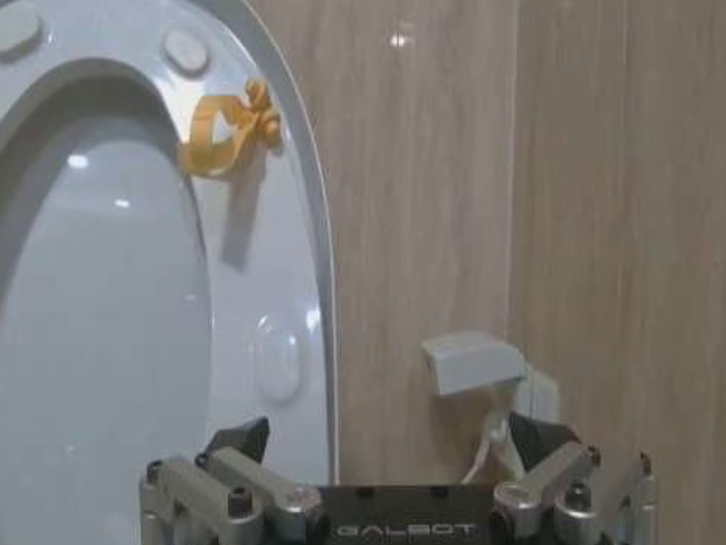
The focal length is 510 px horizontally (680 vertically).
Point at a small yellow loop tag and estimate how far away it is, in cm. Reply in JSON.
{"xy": [203, 157], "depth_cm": 36.1}
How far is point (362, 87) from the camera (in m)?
0.699
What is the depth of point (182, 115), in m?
0.387
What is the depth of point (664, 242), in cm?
48.9
